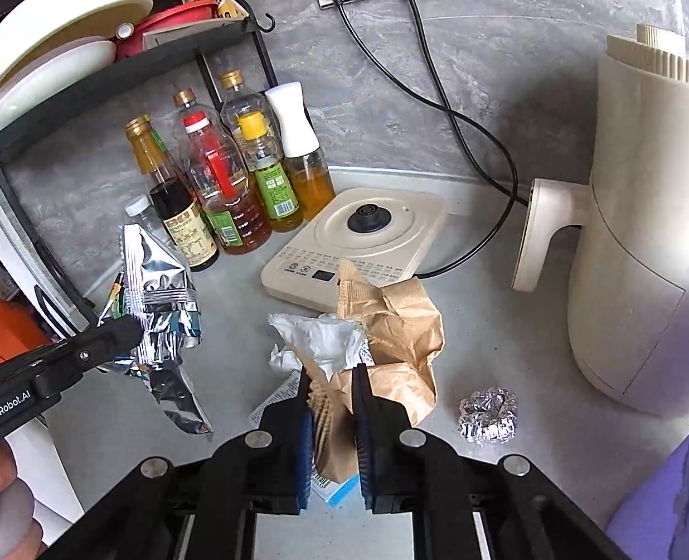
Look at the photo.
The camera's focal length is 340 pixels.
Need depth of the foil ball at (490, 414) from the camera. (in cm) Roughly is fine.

21 centimeters

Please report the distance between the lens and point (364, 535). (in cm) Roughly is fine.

19 centimeters

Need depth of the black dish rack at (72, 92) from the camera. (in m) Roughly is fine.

0.22 meters

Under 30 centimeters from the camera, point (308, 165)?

No

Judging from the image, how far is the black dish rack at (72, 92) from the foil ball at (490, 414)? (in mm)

469 millimeters

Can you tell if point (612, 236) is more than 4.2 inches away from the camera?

Yes

